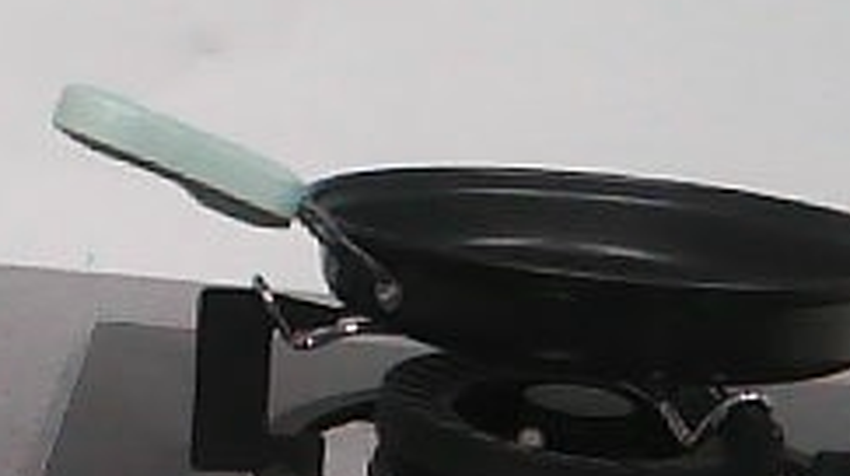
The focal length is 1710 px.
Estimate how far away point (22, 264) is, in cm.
74.8
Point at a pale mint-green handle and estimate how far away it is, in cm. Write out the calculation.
Location: (239, 183)
Opposite edges: (56, 106), (298, 207)
Apparent size = √((298 − 56)² + (207 − 106)²) = 262 px
True size ≈ 6.0 cm
Depth = focal length × true size / apparent size = 1710 × 6.0 / 262 = 39.2 cm
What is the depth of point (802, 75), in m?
0.723
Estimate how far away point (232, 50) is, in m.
0.721
